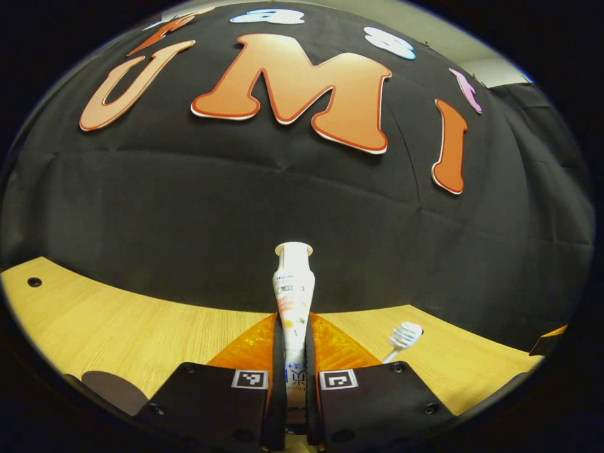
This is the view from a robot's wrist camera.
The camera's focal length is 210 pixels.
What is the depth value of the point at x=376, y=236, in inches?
The depth is 17 inches.
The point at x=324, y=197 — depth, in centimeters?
The camera is 37 centimeters from the point at x=324, y=197.
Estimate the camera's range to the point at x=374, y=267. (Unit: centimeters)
Looks like 44 centimeters.
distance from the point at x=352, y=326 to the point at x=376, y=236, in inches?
Close to 9 inches.
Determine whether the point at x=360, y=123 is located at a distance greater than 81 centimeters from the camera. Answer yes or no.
No.
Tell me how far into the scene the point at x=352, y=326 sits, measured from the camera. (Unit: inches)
15 inches.
